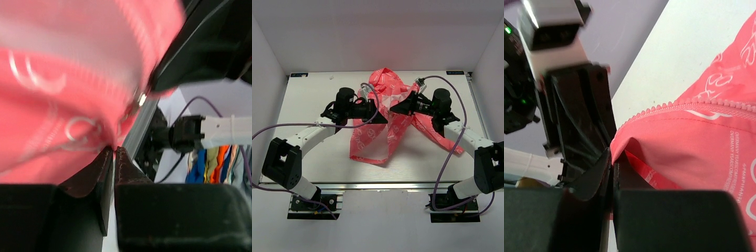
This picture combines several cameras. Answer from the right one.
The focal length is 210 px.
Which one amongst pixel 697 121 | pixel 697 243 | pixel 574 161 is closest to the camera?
pixel 697 243

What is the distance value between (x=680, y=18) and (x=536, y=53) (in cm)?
52.3

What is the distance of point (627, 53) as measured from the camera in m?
0.772

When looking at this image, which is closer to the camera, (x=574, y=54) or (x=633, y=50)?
(x=574, y=54)

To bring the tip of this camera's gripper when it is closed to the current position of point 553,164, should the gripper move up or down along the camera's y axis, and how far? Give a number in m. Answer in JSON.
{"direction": "down", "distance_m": 0.085}

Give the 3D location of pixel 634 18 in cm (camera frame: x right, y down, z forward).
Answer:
(1.5, -37.5, 71.7)

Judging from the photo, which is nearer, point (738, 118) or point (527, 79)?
point (738, 118)

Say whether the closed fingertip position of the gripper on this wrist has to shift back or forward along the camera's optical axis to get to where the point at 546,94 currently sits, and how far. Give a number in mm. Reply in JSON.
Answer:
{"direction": "forward", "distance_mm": 43}

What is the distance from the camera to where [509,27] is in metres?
0.217

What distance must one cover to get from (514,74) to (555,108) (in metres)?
0.085

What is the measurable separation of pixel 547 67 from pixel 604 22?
589 millimetres

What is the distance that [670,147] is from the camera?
0.366 feet

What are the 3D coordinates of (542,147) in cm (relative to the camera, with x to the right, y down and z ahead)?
(-36.5, 9.1, 84.4)

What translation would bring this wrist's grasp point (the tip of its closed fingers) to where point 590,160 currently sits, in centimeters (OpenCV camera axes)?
(-3.2, 1.8, 6.8)

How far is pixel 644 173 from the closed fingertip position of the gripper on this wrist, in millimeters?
31

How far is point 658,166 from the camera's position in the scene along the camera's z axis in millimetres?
122

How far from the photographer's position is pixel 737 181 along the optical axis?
11.9 cm

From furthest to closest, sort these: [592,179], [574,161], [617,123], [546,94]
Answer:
[617,123], [574,161], [546,94], [592,179]

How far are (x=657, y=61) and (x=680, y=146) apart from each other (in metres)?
0.547

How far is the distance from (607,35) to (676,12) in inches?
9.54

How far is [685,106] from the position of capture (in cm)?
11.7

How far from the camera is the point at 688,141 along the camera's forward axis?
0.112 m

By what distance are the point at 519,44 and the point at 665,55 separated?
0.442m

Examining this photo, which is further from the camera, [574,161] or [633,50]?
[633,50]

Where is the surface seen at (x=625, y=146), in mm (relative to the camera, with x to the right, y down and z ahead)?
(-2, 12, 118)

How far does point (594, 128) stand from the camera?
19.7cm

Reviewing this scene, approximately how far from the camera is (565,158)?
0.223 metres
